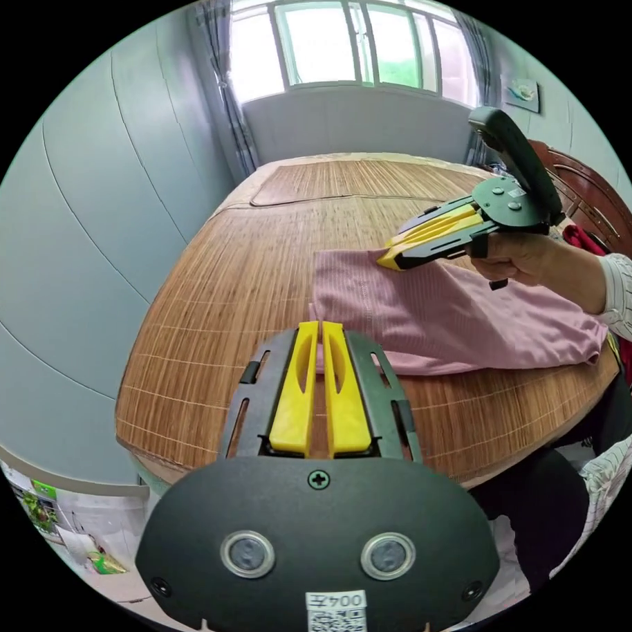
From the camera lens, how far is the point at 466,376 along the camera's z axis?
0.304 meters

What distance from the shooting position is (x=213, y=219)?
79.7 centimetres

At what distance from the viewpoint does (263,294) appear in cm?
50.0

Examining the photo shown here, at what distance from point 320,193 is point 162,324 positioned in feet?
2.887

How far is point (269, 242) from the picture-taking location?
0.642 m

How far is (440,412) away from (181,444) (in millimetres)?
503

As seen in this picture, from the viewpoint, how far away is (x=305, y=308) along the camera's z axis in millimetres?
455

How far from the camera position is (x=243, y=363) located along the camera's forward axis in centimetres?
39.0

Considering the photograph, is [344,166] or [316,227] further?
[344,166]

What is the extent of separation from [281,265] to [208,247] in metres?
0.341

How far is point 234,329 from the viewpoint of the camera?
1.455ft

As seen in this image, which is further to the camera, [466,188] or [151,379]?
[466,188]

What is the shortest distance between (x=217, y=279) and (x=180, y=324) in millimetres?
179

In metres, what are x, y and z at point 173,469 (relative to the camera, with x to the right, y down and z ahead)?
(-0.287, 0.299, 0.247)

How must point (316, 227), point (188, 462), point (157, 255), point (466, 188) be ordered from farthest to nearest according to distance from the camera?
point (157, 255) > point (466, 188) > point (316, 227) > point (188, 462)

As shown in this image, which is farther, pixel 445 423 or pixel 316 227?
pixel 316 227

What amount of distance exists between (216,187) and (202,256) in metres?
2.196

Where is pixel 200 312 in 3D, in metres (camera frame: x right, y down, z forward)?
(-0.311, -0.012, 0.474)

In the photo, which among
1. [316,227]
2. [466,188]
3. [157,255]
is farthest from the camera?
[157,255]

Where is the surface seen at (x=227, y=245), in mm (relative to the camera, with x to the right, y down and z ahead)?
(-327, -266, 659)

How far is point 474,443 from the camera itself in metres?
0.228

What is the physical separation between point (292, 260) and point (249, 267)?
0.137 meters

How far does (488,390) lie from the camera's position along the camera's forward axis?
0.907 ft
